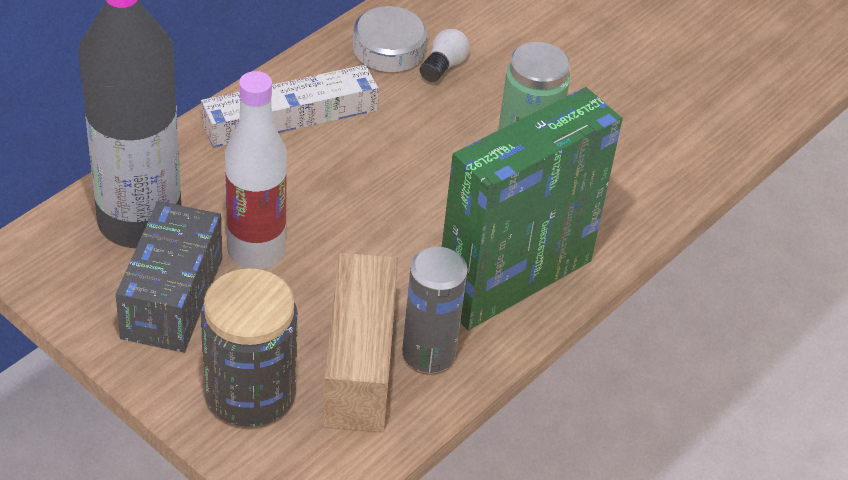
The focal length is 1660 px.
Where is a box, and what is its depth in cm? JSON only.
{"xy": [530, 201], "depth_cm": 157.7}
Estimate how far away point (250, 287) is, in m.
1.503
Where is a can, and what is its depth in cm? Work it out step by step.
Position in the image: (389, 39)
Edge pixels: (353, 39), (426, 39)
Size in the image = 426 - 353 = 73 px
Physical size ≈ 8.4 cm
Depth = focal length · physical size / size in the image = 1660 · 8.4 / 73 = 191.0 cm
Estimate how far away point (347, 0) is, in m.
2.623
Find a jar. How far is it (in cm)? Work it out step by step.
Position in the image: (249, 347)
Edge pixels: (249, 268), (249, 426)
Size in the image = 426 - 268 = 158 px
Physical size ≈ 15.4 cm
Depth = focal length · physical size / size in the image = 1660 · 15.4 / 158 = 161.8 cm
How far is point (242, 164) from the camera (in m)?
1.595
